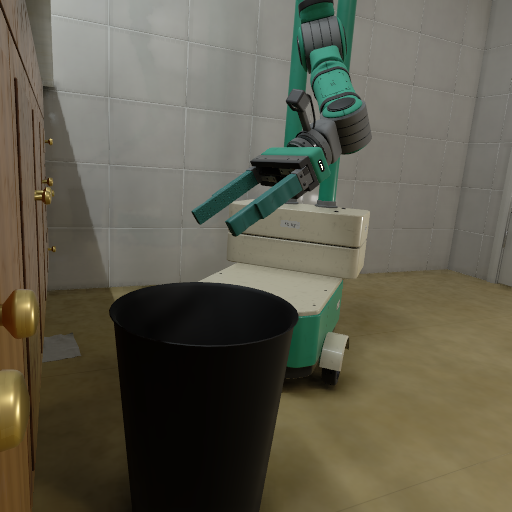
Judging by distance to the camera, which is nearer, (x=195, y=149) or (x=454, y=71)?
(x=195, y=149)

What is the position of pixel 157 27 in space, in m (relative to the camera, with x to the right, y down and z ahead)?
(-0.383, -0.888, 1.633)

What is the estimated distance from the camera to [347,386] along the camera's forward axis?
42.74 inches

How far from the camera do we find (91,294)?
166.4cm

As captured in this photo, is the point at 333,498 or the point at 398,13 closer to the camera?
the point at 333,498

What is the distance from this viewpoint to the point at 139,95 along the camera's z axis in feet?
5.442

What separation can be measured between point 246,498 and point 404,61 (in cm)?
219.2

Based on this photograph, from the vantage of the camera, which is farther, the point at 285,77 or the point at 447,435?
the point at 285,77

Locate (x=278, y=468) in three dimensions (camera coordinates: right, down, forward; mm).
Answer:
(41, 389, 770)

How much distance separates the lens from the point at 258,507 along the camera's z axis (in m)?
0.643

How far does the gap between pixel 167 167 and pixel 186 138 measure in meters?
0.147

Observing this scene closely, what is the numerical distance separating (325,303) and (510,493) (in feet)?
1.696

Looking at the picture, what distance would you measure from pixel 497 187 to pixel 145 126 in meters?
1.879

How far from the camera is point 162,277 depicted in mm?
1859

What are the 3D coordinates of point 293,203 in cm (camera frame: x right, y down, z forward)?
(13.2, -18.4, 147.7)

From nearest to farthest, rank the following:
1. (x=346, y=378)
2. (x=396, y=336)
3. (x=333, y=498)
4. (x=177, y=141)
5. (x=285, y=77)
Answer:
1. (x=333, y=498)
2. (x=346, y=378)
3. (x=396, y=336)
4. (x=177, y=141)
5. (x=285, y=77)

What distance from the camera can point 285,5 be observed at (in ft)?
5.994

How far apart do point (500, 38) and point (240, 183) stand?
234.7cm

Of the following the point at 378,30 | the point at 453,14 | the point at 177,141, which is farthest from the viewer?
the point at 453,14

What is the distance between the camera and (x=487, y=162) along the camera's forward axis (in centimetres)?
235.6

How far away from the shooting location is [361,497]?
71.5 centimetres

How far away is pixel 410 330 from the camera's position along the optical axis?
1518mm
